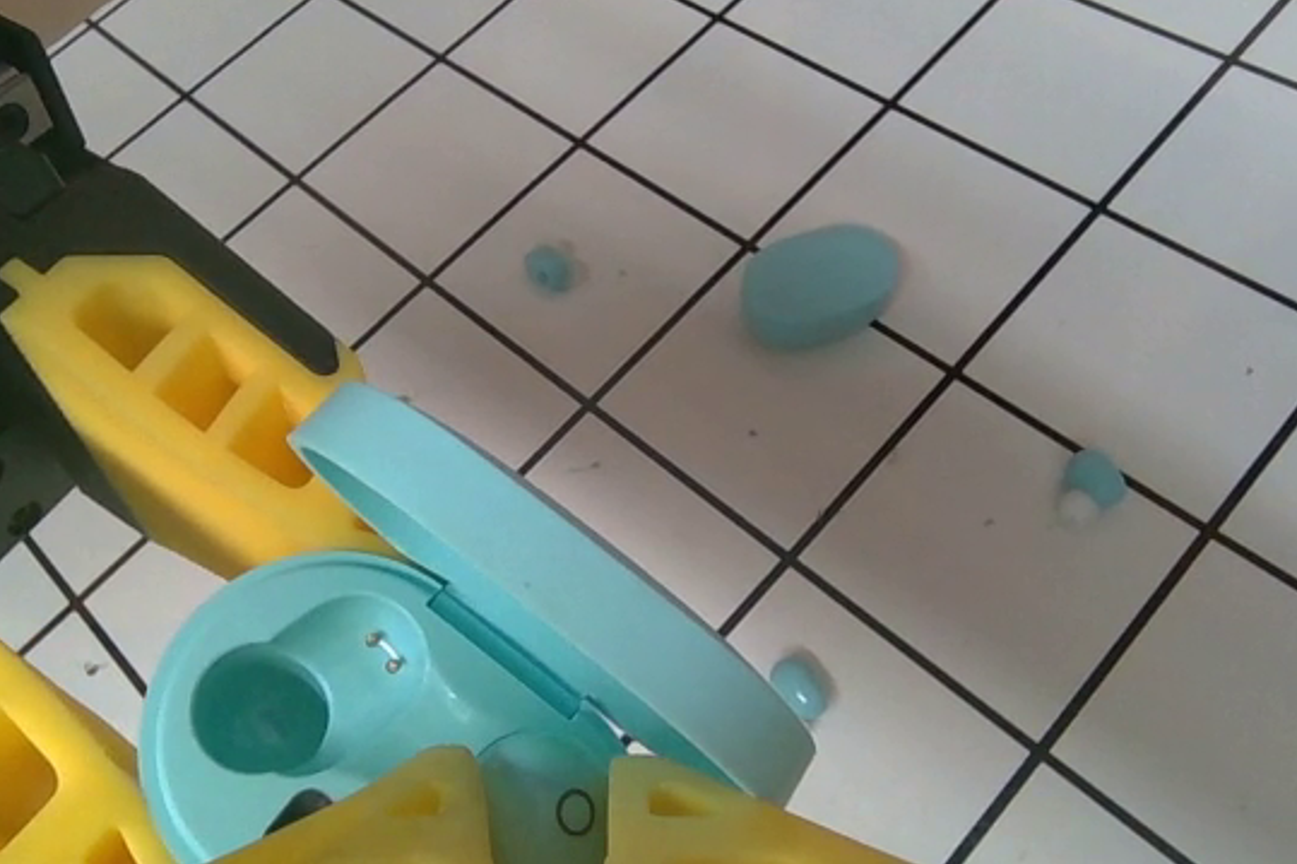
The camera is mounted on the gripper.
Measured across, the closed oval case comes to 4.5 cm.
The overall length of the closed oval case works out to 6.3 cm.
